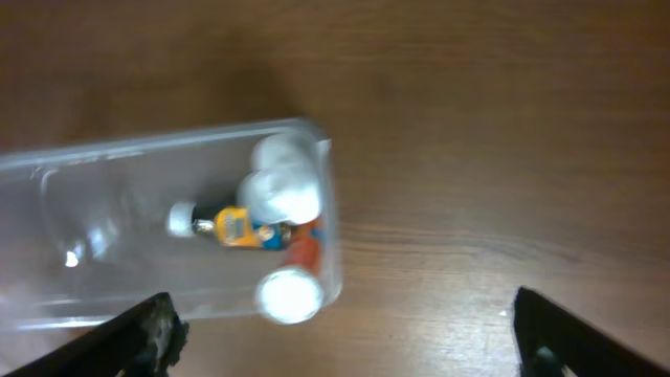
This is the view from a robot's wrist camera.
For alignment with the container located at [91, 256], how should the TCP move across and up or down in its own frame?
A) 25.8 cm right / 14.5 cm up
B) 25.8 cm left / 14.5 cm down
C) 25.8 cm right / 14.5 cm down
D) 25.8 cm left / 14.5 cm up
B
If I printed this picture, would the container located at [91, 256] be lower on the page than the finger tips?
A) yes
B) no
B
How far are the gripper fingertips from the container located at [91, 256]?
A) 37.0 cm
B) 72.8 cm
A
